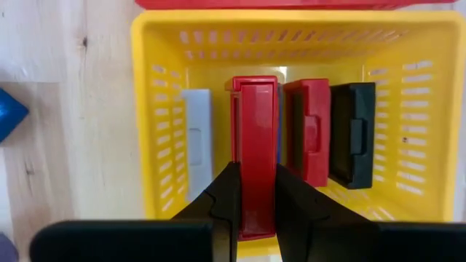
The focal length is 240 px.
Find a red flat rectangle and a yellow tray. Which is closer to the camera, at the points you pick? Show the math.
Red flat rectangle: pixel (255, 131), depth ≈ 8.6 cm
Yellow tray: pixel (156, 109), depth ≈ 11.3 cm
Depths: 8.6 < 11.3
Closer: red flat rectangle
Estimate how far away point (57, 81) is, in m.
0.152
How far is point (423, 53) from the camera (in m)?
0.121
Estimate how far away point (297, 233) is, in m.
0.070
